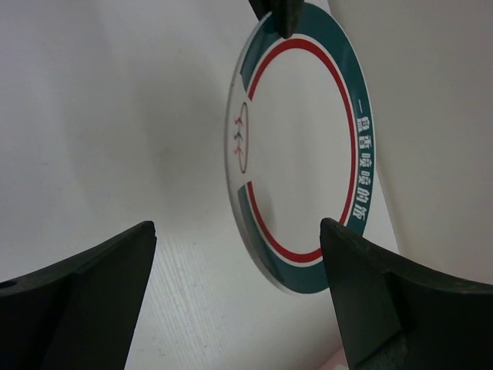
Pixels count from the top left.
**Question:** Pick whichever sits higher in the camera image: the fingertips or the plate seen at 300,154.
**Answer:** the plate seen at 300,154

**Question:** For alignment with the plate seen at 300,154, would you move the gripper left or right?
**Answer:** right

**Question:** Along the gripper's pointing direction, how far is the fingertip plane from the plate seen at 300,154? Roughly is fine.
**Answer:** 5 centimeters

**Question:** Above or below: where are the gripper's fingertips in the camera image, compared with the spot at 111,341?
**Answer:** above

